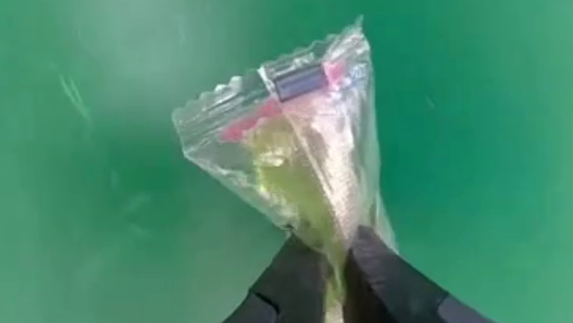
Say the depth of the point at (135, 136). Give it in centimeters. 12 cm.
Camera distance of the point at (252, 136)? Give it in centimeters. 11 cm.
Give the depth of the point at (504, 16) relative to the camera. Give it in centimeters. 11 cm.
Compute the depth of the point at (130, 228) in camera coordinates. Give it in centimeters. 12 cm.
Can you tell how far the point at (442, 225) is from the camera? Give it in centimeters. 12 cm.
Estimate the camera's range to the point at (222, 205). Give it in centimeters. 12 cm.
